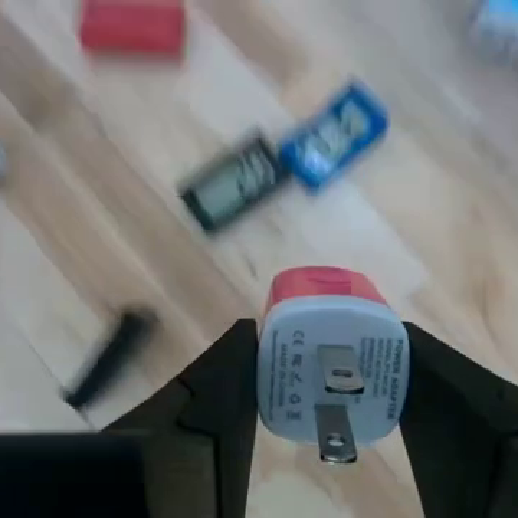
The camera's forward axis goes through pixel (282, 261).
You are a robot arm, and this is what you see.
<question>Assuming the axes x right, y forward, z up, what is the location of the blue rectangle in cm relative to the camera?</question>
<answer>(2.7, 28.4, 7.2)</answer>
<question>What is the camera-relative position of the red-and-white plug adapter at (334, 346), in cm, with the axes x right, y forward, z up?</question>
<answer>(1.0, 8.8, -1.6)</answer>
